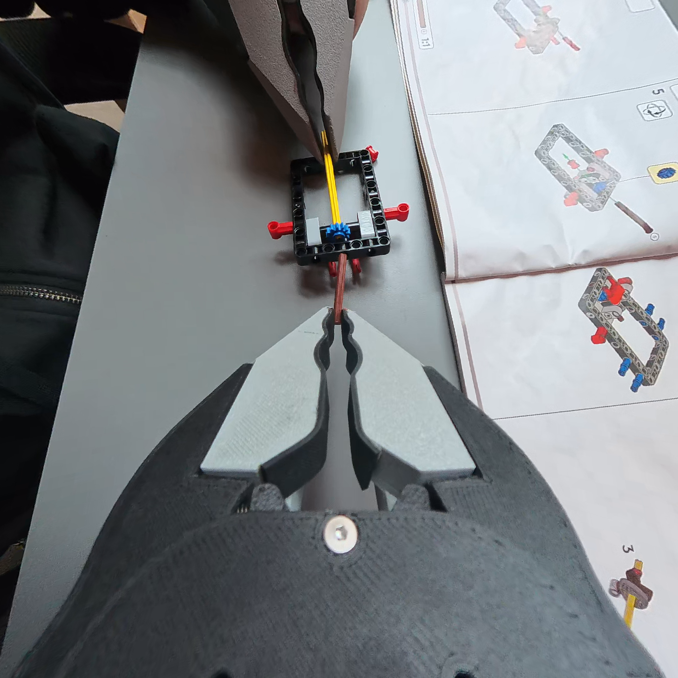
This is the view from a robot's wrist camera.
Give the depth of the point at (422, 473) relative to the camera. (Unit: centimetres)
6.4 cm.
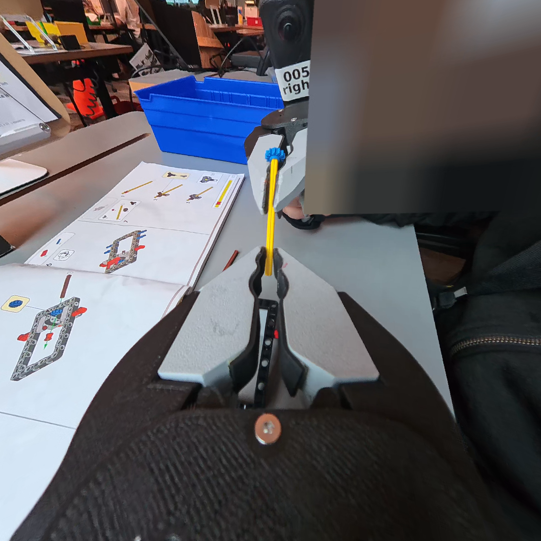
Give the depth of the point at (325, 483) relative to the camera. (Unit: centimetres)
4.2 cm.
